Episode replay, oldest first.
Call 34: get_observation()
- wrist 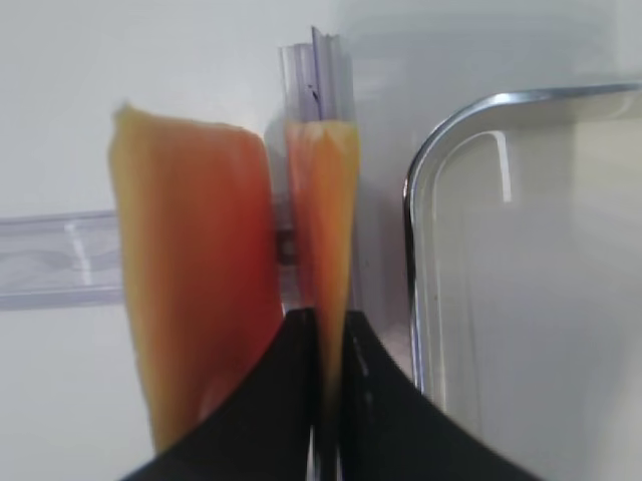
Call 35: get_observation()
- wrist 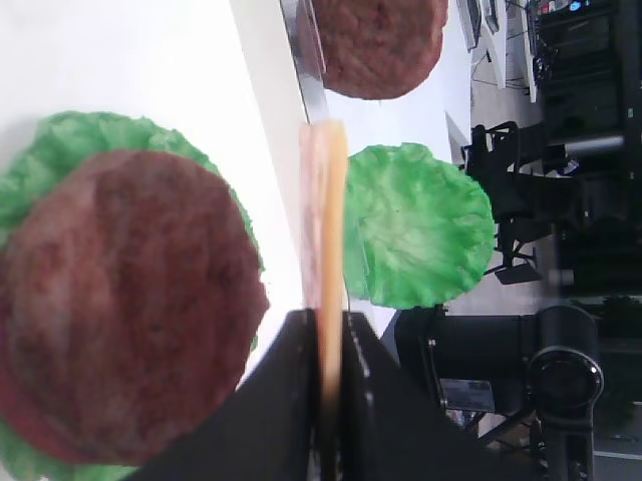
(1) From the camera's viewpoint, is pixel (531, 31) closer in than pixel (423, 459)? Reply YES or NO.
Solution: NO
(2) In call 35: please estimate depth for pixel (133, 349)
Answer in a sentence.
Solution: That's 13.1 centimeters.
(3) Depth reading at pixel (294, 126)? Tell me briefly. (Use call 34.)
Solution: About 16.7 centimeters.
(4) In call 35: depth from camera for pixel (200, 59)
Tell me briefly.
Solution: 23.0 centimeters from the camera.
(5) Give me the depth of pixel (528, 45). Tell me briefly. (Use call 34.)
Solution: About 15.4 centimeters.
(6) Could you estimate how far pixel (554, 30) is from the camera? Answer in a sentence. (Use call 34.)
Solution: That's 15.2 centimeters.
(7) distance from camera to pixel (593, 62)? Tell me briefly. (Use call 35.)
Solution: Around 521.4 centimeters.
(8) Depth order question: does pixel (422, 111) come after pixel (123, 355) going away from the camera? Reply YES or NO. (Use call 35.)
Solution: YES
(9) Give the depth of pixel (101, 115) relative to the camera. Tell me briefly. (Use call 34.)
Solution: Around 17.6 centimeters.
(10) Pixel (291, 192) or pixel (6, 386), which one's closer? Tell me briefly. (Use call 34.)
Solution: Pixel (291, 192).
